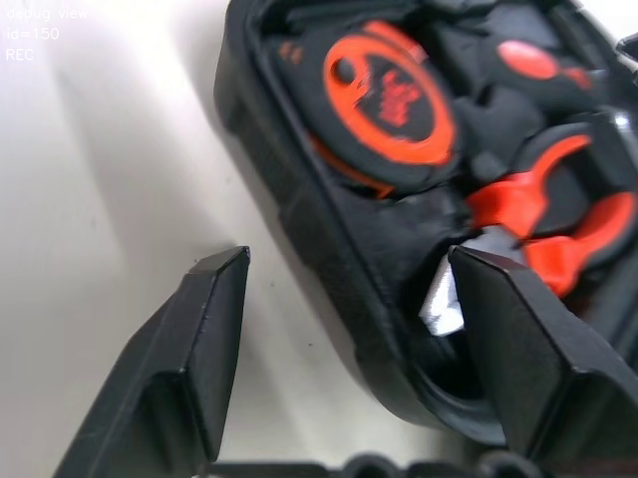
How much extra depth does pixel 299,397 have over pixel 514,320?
Approx. 32 mm
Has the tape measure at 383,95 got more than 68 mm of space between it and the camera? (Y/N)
Y
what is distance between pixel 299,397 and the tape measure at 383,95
Approx. 89 mm
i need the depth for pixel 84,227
Approx. 97 mm
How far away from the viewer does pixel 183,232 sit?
Approx. 107 mm
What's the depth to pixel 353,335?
Approx. 103 mm
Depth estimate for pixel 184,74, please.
Approx. 121 mm
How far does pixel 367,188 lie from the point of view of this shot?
Approx. 109 mm
